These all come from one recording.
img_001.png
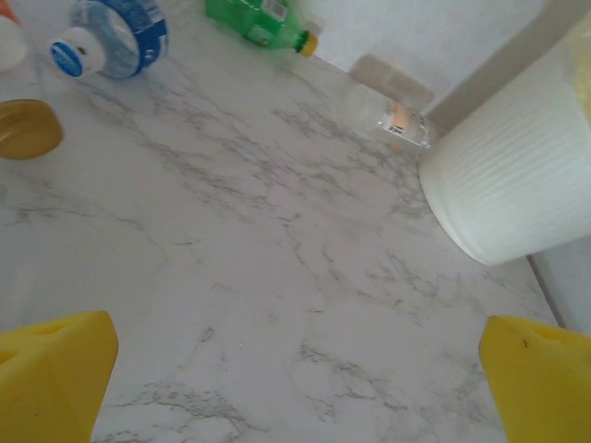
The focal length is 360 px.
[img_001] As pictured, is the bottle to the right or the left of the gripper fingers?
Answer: Left
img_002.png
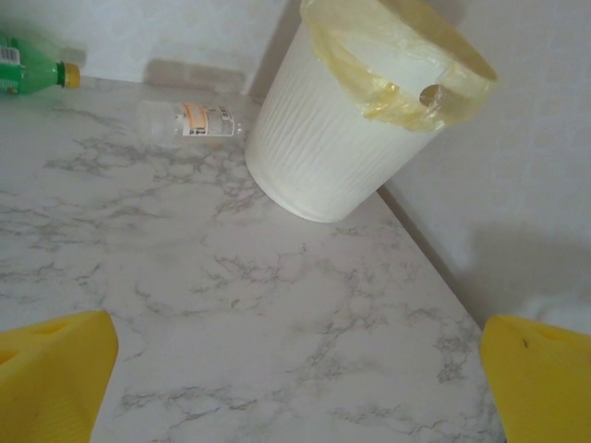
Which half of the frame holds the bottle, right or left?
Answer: Left
